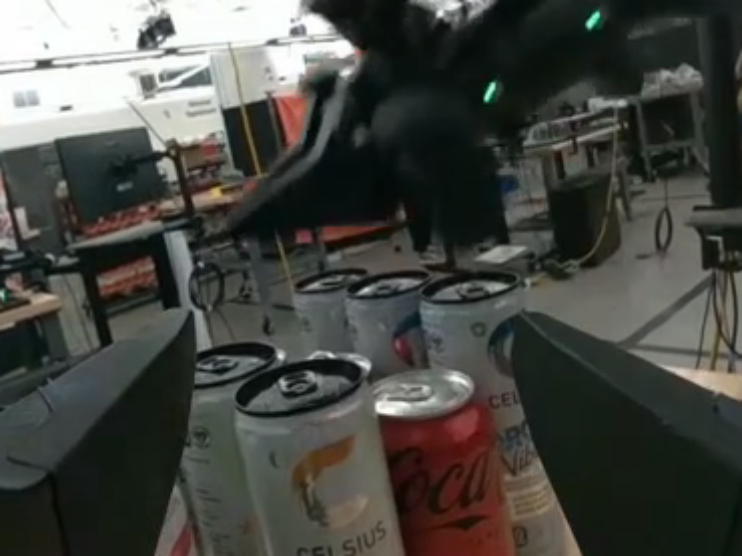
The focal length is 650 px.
How far must the fingertips go to be at the white can, in inches? Tell me briefly. -> It's 5.8 inches.
